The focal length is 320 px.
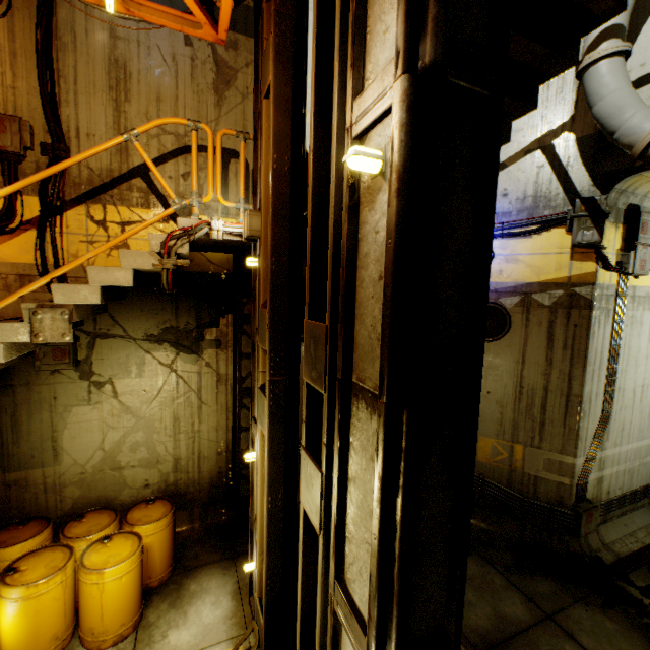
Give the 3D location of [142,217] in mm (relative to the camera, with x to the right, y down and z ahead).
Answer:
(-3366, -1978, 6000)

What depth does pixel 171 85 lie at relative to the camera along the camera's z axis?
5965 mm

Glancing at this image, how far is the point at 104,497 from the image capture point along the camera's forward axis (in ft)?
20.4

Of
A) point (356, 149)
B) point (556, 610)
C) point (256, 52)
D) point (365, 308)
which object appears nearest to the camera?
point (356, 149)

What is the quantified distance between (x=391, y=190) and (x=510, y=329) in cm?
623

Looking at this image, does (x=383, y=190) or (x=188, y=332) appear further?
(x=188, y=332)

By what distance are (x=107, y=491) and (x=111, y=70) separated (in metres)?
7.61

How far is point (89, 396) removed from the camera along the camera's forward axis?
5.96m

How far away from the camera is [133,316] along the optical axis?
6105 millimetres

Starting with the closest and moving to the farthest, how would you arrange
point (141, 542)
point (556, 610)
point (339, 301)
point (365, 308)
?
point (365, 308) → point (339, 301) → point (141, 542) → point (556, 610)

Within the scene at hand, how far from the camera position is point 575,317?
6062 millimetres

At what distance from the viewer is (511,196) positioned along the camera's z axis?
21.2 ft

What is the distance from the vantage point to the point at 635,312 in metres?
6.48

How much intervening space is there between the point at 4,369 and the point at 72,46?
17.8 feet

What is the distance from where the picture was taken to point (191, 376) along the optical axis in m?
6.61

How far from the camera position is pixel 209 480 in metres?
6.97

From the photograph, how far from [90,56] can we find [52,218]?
9.25 ft

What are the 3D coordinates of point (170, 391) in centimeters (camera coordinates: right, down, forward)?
(-309, 133, 648)

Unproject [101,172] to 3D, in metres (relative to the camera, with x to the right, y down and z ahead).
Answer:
(-3.92, -2.67, 5.69)

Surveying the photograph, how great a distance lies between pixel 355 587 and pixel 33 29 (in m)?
8.54

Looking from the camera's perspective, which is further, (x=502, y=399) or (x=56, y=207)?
(x=502, y=399)

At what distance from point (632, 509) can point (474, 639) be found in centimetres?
525

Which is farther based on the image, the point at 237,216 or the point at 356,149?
the point at 237,216
